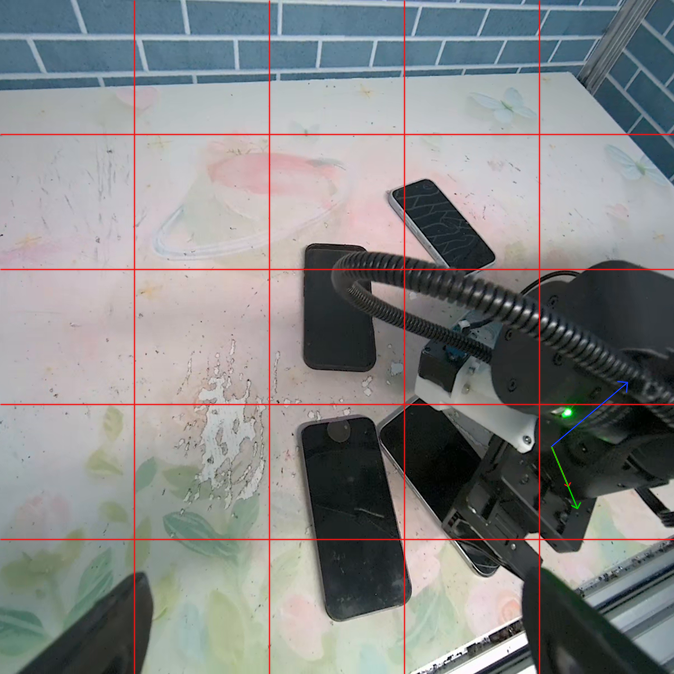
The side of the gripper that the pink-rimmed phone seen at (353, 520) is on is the right.
